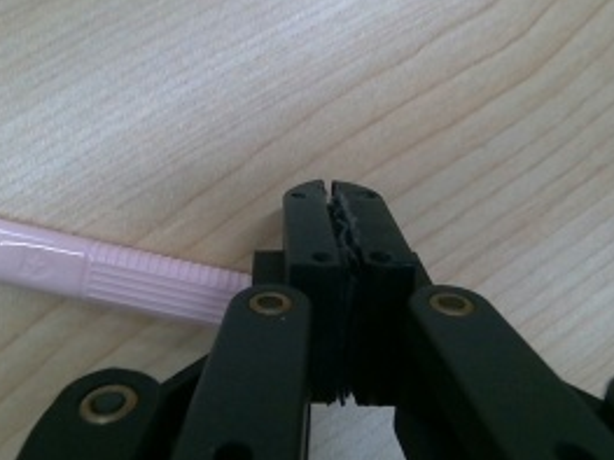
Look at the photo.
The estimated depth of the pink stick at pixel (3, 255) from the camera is 10.0 cm.
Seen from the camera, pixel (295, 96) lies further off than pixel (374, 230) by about 2.6 cm.
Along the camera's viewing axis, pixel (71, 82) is 10.1 cm out.
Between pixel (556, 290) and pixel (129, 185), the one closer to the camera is pixel (129, 185).
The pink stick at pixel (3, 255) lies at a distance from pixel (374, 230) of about 7.5 cm.
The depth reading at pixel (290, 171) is 11.1 cm.
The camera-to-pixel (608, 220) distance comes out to 12.6 cm.
